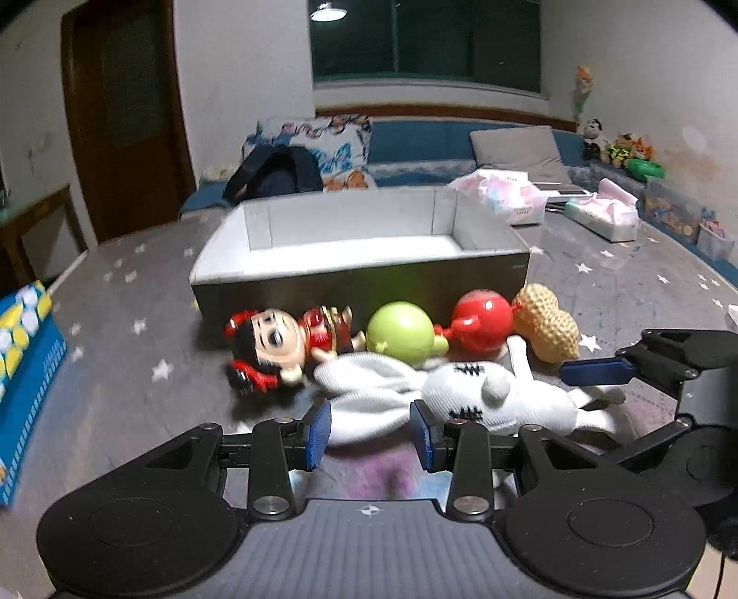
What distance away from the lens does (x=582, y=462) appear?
70mm

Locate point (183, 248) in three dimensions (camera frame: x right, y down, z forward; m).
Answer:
(-0.299, -0.119, 0.475)

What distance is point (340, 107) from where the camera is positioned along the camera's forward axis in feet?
6.437

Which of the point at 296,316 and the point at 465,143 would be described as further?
the point at 465,143

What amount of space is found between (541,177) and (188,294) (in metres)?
2.057

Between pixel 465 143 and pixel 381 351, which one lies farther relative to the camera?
pixel 465 143

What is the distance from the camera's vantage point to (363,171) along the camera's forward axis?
159.9 centimetres

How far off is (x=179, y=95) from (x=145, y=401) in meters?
2.087

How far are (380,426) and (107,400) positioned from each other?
0.244 metres

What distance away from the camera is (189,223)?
1.895 ft

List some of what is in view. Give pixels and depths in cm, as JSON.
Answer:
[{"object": "star-patterned mat", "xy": [116, 369], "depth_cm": 26.2}]

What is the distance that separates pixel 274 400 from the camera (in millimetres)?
236

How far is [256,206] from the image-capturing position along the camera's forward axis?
38.5 cm

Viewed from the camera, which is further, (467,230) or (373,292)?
(467,230)

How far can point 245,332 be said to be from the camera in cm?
21.8

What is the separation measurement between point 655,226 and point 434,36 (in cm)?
216.4

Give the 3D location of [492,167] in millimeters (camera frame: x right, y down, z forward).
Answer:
(724, -939, 1818)

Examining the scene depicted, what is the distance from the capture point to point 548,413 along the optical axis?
17.9 cm
